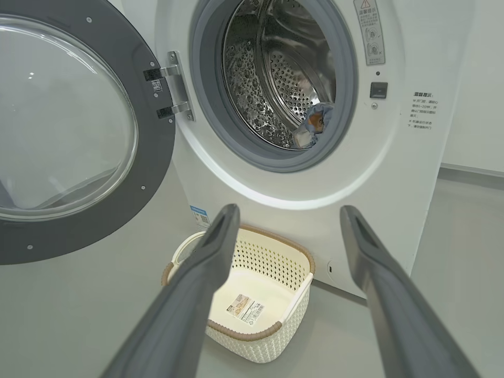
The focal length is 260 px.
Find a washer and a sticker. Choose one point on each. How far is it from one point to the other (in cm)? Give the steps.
Washer: at (87, 92), depth ≈ 39.8 cm
Sticker: at (245, 308), depth ≈ 59.6 cm
Offset across the image ≈ 46.8 cm
Depth offset = 59.6 - 39.8 = 19.8 cm
Total distance = √(offset across the image² + depth offset²) = √(46.8² + 19.8²) = 50.8 cm
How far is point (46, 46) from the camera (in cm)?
34.3
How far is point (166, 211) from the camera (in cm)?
97.2
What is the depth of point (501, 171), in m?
0.849
